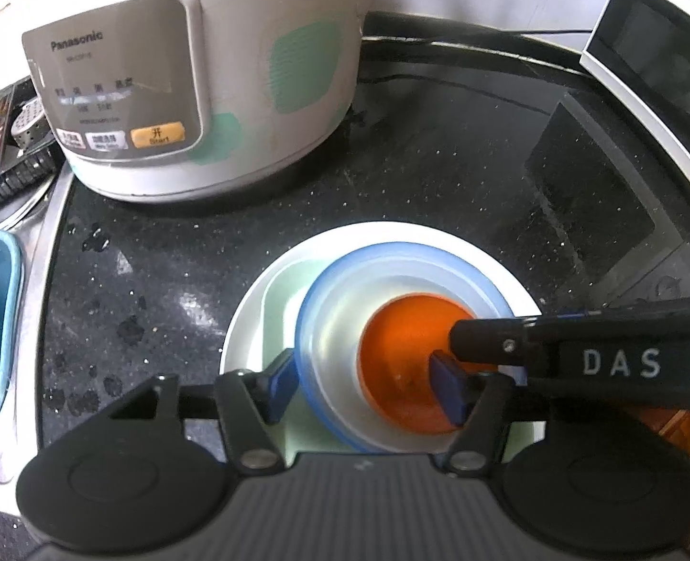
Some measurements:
Prompt: Point to a blue-rimmed translucent bowl. It may not be in the frame, in which case answer "skip".
Response: x=340, y=327

Prompt: The surface at x=261, y=64 closer than 0.1 m to the lens?
Response: No

Prompt: Point to the orange bowl, then give the depth in metres. It may not be in the frame, in which case answer "skip".
Response: x=398, y=340, 0.15 m

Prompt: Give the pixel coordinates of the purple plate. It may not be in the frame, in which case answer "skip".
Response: skip

